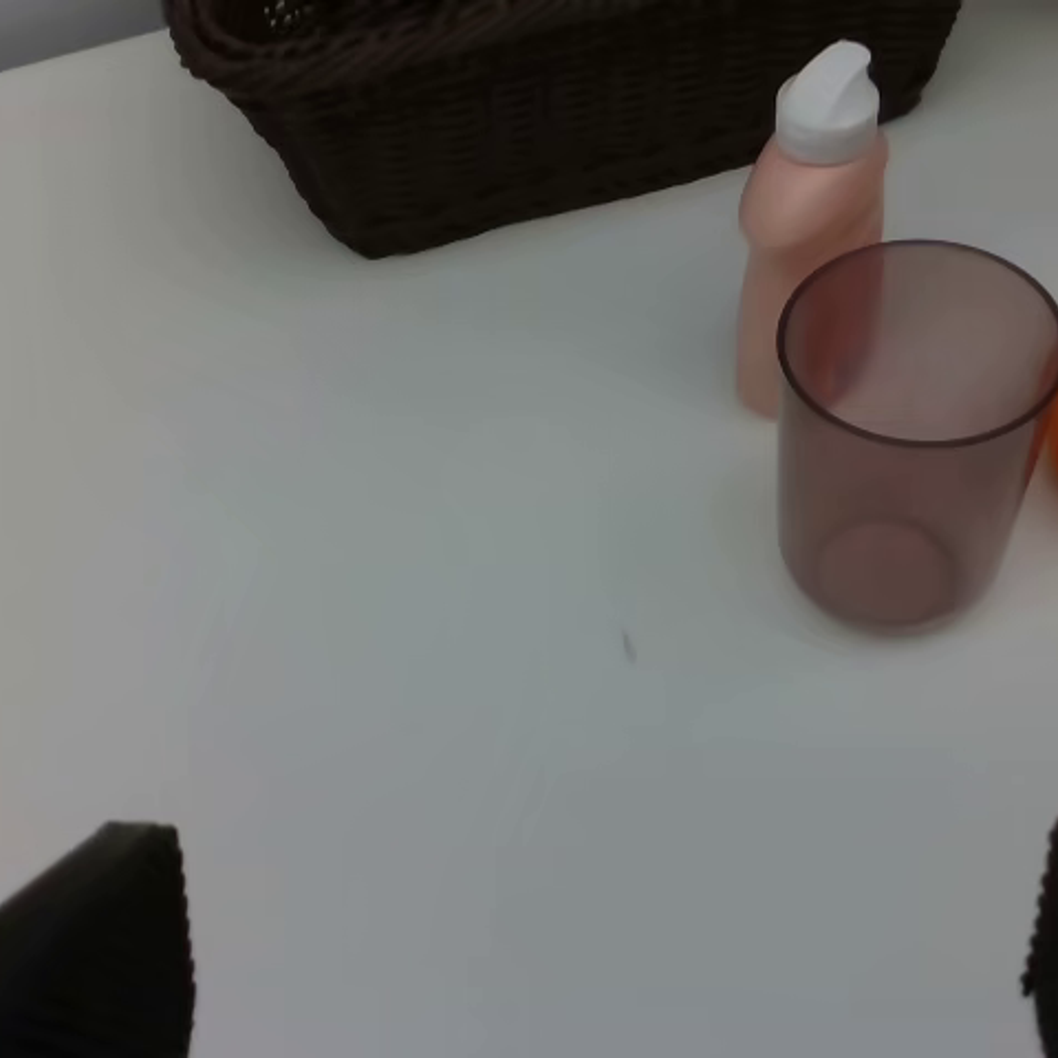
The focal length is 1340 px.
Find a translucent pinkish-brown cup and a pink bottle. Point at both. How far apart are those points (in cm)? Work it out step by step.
Translucent pinkish-brown cup: pixel (926, 351), depth: about 37.7 cm
Pink bottle: pixel (814, 197), depth: about 38.4 cm
Difference in the image plane: about 5.4 cm
Depth difference = 38.4 - 37.7 = 0.7 cm
Total distance = sqrt(difference in the image plane^2 + depth difference^2) = sqrt(5.4^2 + 0.7^2) = 5.4 cm
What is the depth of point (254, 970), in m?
0.35
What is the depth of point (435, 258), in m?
0.50
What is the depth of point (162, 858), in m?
0.10
